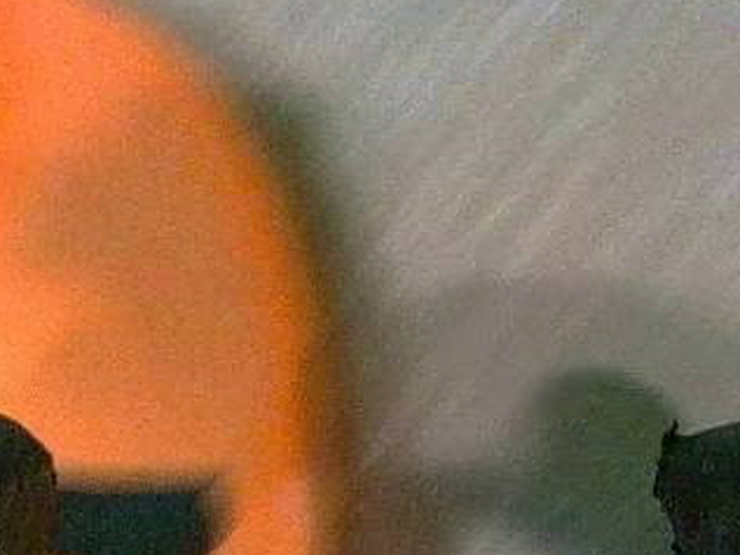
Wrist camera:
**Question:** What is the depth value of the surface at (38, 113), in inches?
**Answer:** 7.5 inches

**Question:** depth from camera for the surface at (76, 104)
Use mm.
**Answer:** 185 millimetres

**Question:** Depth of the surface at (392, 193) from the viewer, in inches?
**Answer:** 6.1 inches

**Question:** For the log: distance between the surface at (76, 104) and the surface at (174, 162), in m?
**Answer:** 0.032 metres

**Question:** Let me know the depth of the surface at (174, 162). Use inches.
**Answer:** 6.6 inches

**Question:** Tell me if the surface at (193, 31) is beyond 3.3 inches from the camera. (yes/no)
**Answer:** Yes

